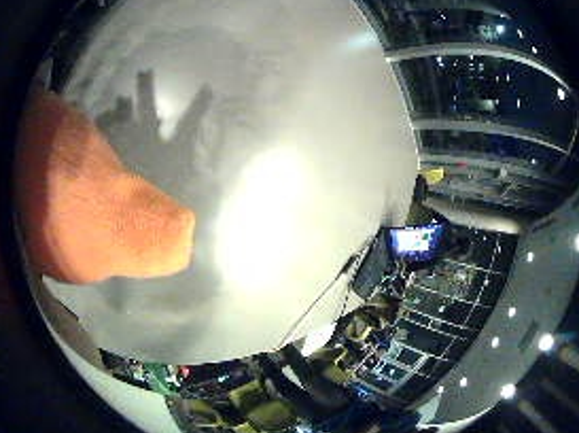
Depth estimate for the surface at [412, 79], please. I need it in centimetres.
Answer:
Approximately 160.8 centimetres.
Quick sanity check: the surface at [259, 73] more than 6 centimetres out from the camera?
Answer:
yes
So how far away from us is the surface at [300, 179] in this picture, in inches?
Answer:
It's about 9.5 inches away.
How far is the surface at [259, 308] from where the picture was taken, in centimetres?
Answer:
I'd say 26.7 centimetres.
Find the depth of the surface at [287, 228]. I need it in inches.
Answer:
Depth: 10.0 inches.
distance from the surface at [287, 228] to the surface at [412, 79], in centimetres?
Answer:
It comes to 348.1 centimetres.
